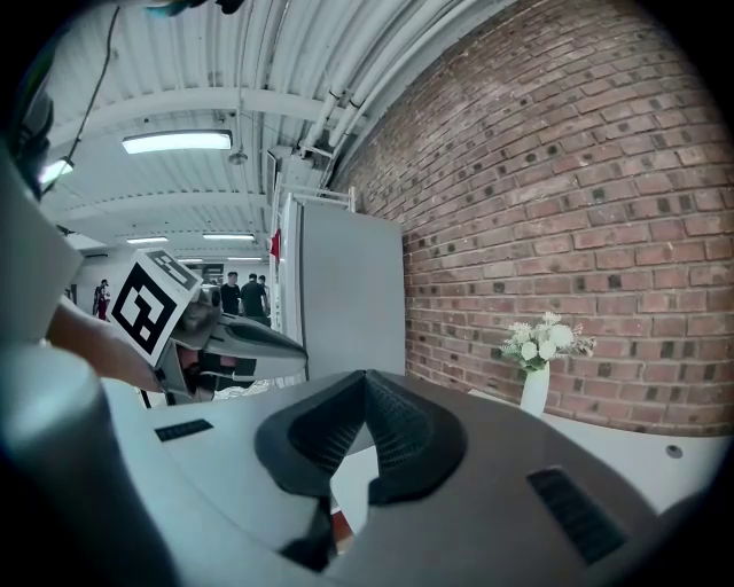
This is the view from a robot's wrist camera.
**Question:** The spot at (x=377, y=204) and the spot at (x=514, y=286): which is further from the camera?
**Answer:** Probably the spot at (x=377, y=204).

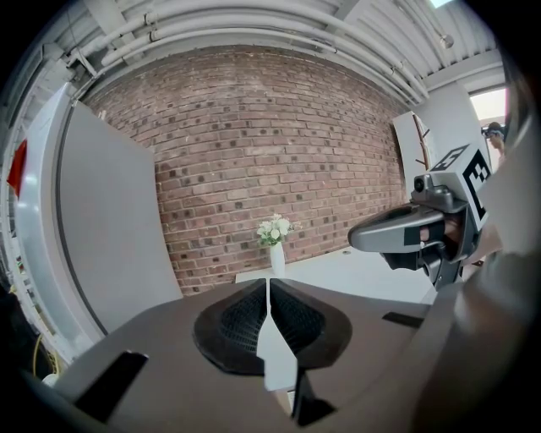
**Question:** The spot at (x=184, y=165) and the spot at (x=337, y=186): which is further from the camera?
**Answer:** Probably the spot at (x=337, y=186).

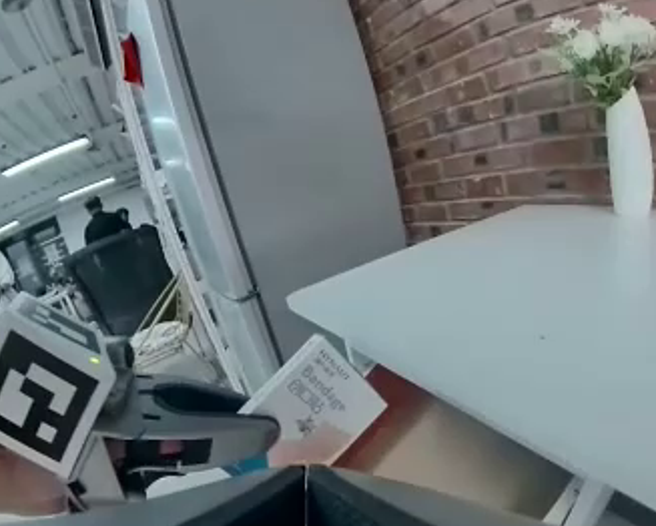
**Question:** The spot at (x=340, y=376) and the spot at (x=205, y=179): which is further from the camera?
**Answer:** Probably the spot at (x=205, y=179).

